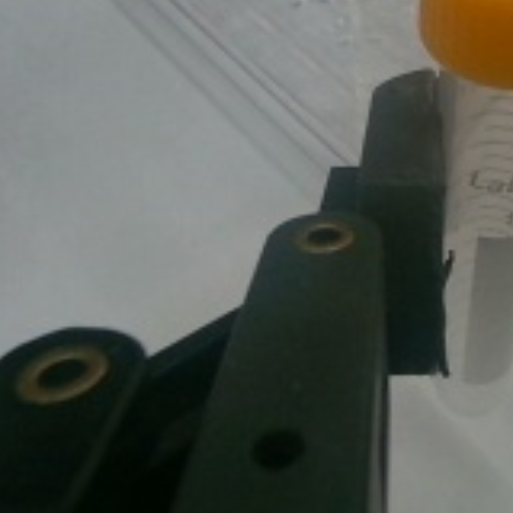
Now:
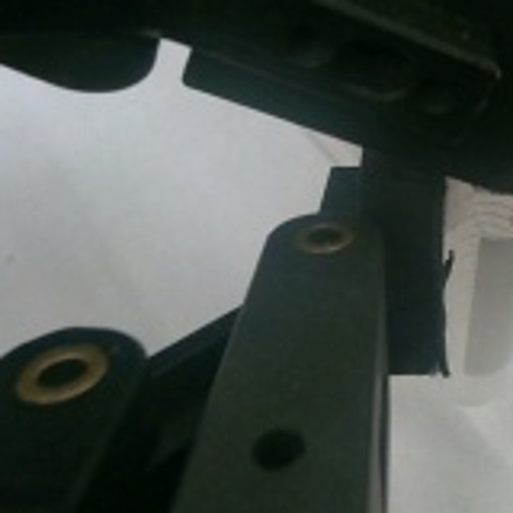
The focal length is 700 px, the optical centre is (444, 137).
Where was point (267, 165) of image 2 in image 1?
[143, 98]
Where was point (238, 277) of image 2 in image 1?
[112, 194]
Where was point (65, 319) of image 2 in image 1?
out of view
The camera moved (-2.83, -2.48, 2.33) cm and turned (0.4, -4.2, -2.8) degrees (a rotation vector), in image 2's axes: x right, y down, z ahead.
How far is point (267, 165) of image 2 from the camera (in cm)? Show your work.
Match in image 1: (143, 98)
Lens distortion: small
With the camera's turn undone = (143, 98) rotated by (-0.4, 4.2, 2.8) degrees = (204, 91)
Shift in y = 91 - 165 = -74 px
Pixels from centre = 91 - 137 = -46 px
Depth = (focal length * move down - pixels from centre * move ahead) / shift = (700 * (-2.48) - (-46) * 2.33) / (-74) = (-1736 - (-107.18)) / (-74) = -1628.82 / (-74) = 22.0 cm
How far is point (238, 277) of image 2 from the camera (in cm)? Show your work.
Match in image 1: (112, 194)
Lens distortion: small
With the camera's turn undone = (112, 194) rotated by (-0.4, 4.2, 2.8) degrees = (170, 183)
Shift in y = 183 - 277 = -94 px
Pixels from centre = 183 - 137 = 46 px
Depth = (focal length * move down - pixels from centre * move ahead) / shift = (700 * (-2.48) - 46 * 2.33) / (-94) = (-1736 - 107.18) / (-94) = -1843.18 / (-94) = 19.6 cm
